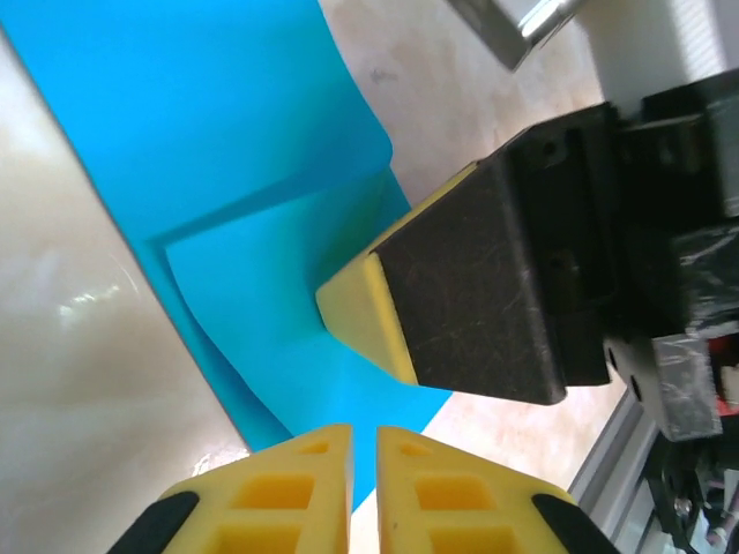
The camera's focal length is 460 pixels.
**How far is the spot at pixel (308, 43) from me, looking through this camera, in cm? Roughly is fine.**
15

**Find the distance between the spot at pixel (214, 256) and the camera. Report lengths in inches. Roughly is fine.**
5

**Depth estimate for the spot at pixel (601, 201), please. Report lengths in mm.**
91

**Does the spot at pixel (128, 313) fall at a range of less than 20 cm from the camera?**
yes

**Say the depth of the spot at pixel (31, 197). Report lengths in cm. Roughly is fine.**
10

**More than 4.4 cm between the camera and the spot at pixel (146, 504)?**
yes

